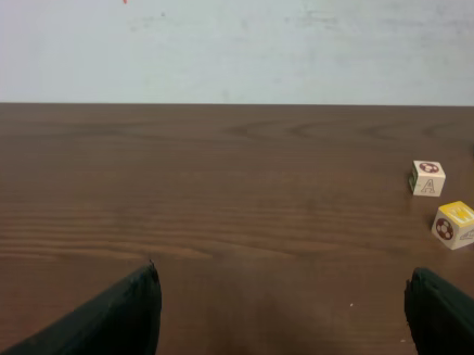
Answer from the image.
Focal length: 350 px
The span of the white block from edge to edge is 3.4 cm.
